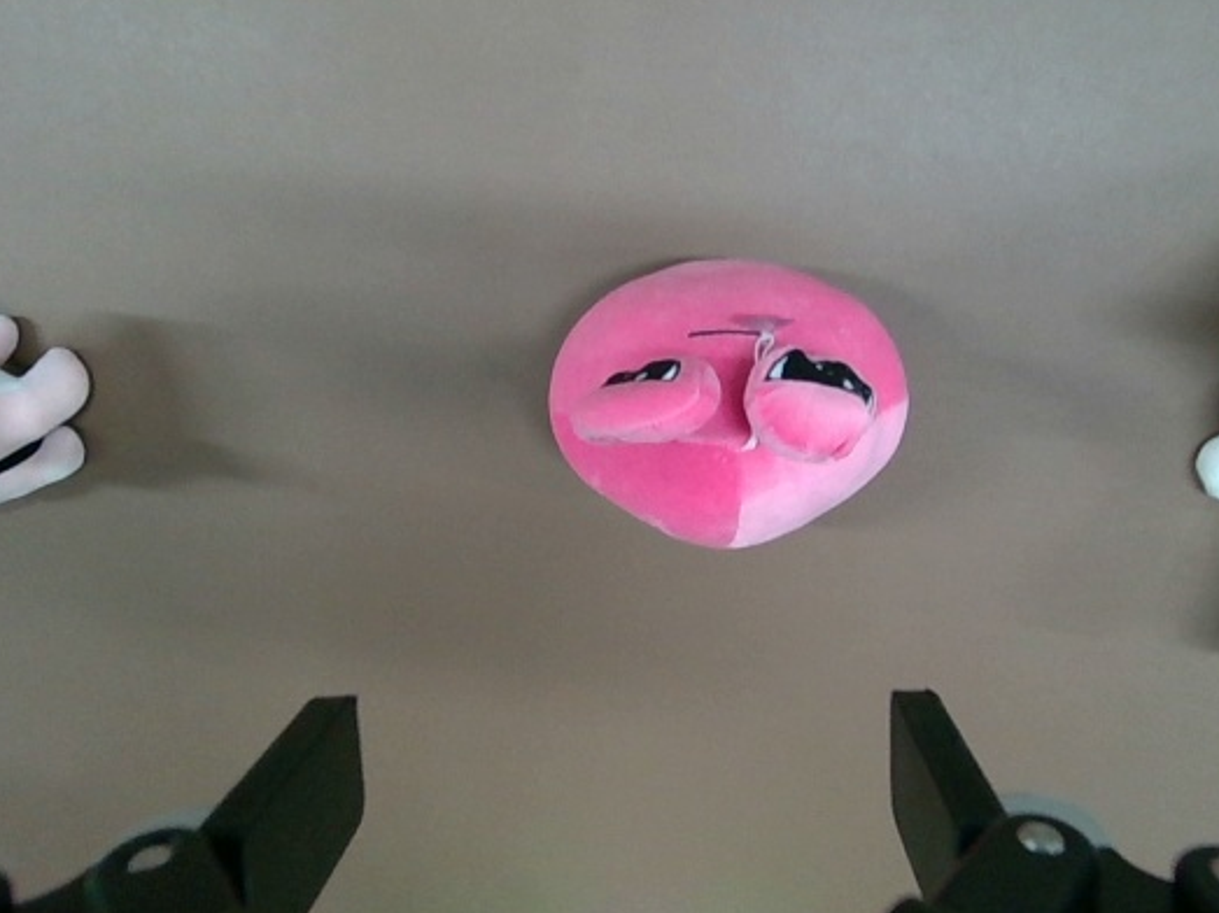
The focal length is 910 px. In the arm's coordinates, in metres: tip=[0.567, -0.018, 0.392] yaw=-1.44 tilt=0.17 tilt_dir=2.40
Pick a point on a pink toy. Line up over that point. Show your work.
Pink toy: pixel (730, 394)
Where the gripper would land: (723, 403)
Offset right in the picture ~ 0.002 m
Offset up in the picture ~ -0.001 m
Picture right, in the arm's axes = (cos(yaw), sin(yaw)) = (cos(-1.44), sin(-1.44)) = (0.130, -0.991)
Picture up, in the arm's axes = (-sin(yaw), cos(yaw)) = (0.991, 0.130)
Move = offset right * picture right + offset up * picture up = 0.002 * (0.130, -0.991) + (-0.001) * (0.991, 0.130) = (-0.001, -0.002) m
New position = tip + move = (0.567, -0.018) + (-0.001, -0.002) = (0.566, -0.020) m
Length of the move = sqrt((-0.001)**2 + (-0.002)**2) = 0.002 m
Lined up before moving (within 0.02 m)? 0.002 < 0.02, so yes
